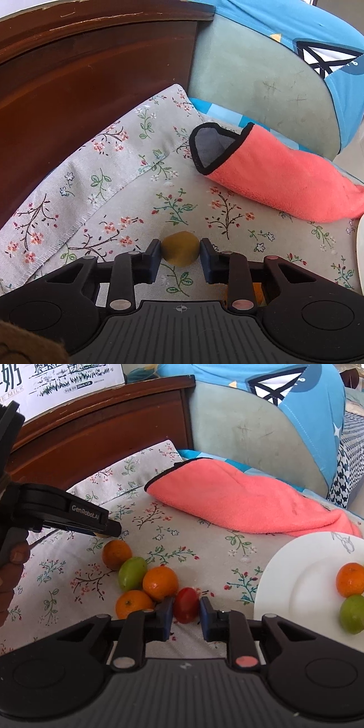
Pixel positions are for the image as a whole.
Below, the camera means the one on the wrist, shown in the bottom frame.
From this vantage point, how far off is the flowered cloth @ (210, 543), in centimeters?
22.4
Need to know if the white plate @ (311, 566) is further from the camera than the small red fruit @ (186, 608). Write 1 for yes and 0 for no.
1
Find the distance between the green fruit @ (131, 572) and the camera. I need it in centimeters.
18.1
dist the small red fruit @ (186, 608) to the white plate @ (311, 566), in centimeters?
13.0
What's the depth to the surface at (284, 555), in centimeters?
17.9
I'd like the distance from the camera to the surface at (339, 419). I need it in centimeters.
19.5
